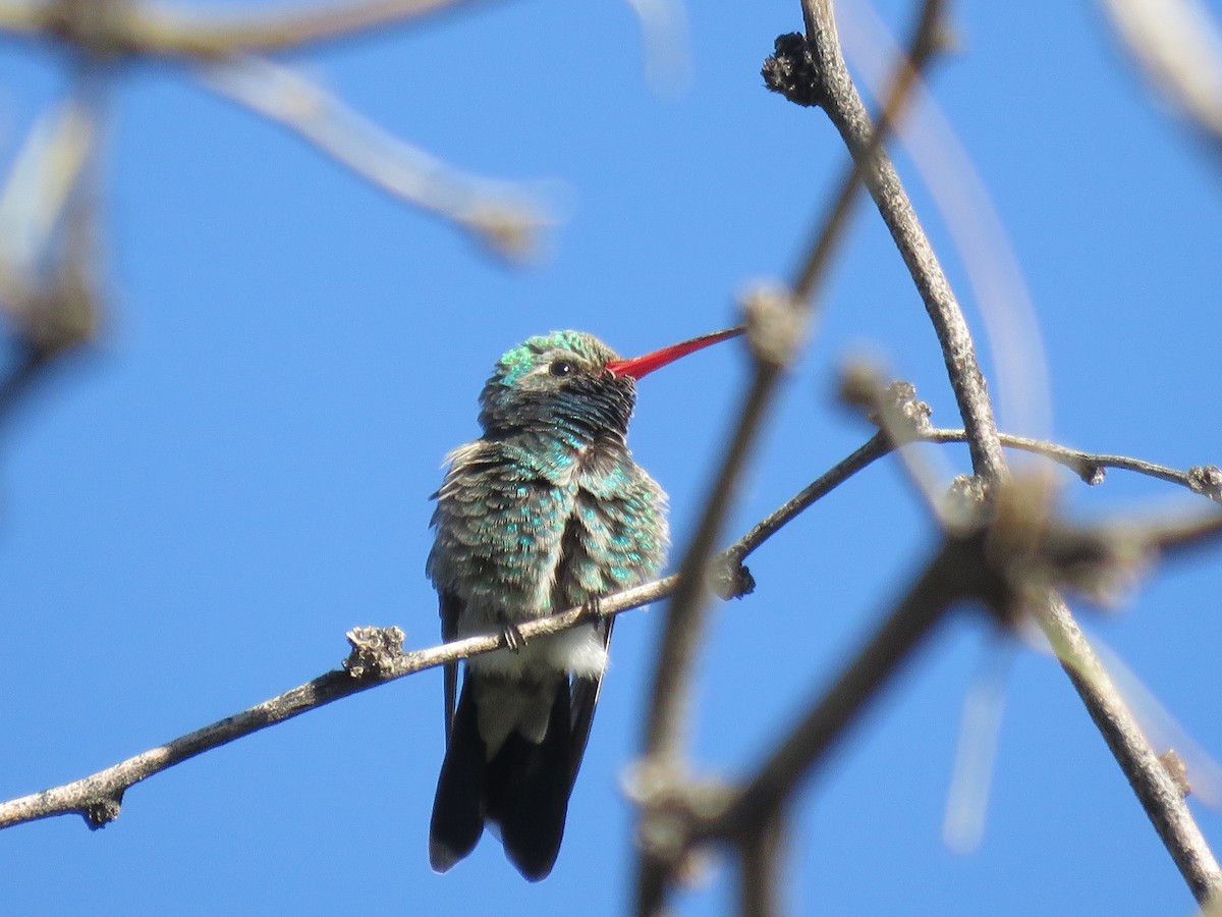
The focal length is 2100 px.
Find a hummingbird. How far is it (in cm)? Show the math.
Location: (533, 568)
Edges: (445, 870), (581, 332)
Size in pixels = sqrt((581 - 445)**2 + (870 - 332)**2) = 555 px
True size ~ 7.8 cm
Depth = focal length * true size / size in pixels = 2100 * 7.8 / 555 = 29.5 cm
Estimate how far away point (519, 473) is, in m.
0.286
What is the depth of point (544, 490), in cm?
28.4
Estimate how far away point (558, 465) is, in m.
0.287
